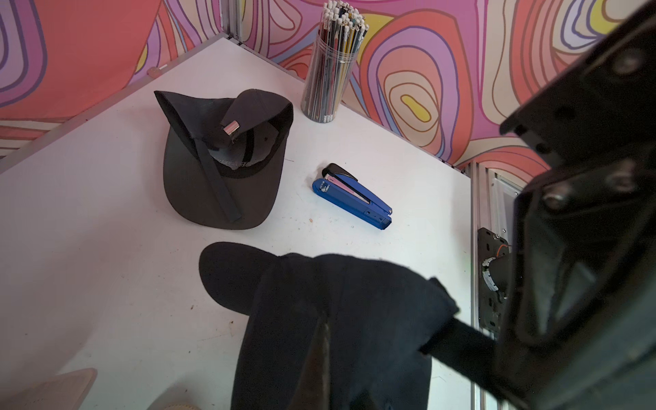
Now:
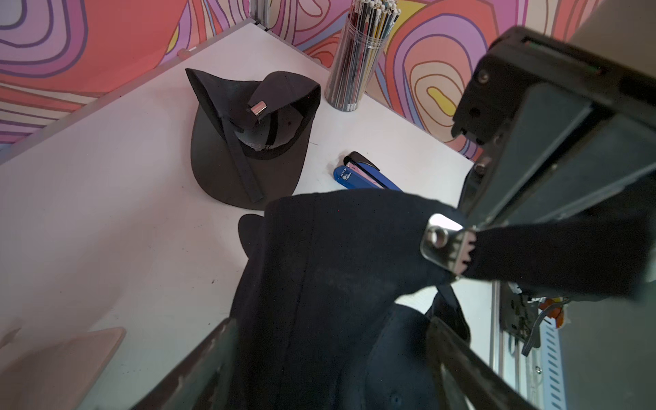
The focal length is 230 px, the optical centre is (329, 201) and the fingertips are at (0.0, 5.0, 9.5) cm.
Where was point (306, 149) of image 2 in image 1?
[282, 165]
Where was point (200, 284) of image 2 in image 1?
[177, 312]
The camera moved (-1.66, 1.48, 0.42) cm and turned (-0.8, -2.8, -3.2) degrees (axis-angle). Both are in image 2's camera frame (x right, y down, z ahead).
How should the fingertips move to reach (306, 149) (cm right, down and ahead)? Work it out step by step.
In image 1: (282, 165)
Lens distortion: small, but non-square pixels can throw off triangulation
Estimated depth ≈ 32.9 cm
Right of the camera ≈ -3.2 cm
Down from the camera ≈ -7.0 cm
Offset = (right, down, depth) - fingertips = (-3.2, -7.0, 32.9) - (0.0, 5.0, 9.5) = (-3.2, -12.0, 23.4) cm
If I closed now, would that point be between the fingertips? no
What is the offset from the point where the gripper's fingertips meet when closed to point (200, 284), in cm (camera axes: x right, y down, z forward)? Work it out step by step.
In image 1: (177, 312)
Lens distortion: small, but non-square pixels can throw off triangulation
Estimated depth ≈ 28.9 cm
Right of the camera ≈ -16.3 cm
Down from the camera ≈ 9.8 cm
Offset = (right, down, depth) - fingertips = (-16.3, 9.8, 28.9) - (0.0, 5.0, 9.5) = (-16.3, 4.8, 19.4) cm
If I closed now, would that point be between the fingertips? no
